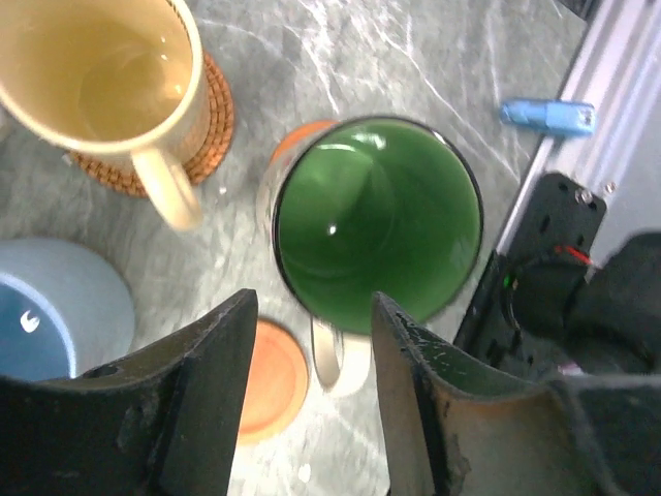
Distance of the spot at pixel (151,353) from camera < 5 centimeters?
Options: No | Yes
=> No
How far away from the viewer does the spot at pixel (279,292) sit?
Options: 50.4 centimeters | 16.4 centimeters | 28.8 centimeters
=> 28.8 centimeters
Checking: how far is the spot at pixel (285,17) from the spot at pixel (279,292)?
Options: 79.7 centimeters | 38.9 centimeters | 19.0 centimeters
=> 19.0 centimeters
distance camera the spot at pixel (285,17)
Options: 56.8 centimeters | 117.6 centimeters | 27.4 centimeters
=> 27.4 centimeters
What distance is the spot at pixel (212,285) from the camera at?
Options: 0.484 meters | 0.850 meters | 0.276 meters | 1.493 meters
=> 0.276 meters
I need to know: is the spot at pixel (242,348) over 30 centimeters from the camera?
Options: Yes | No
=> No
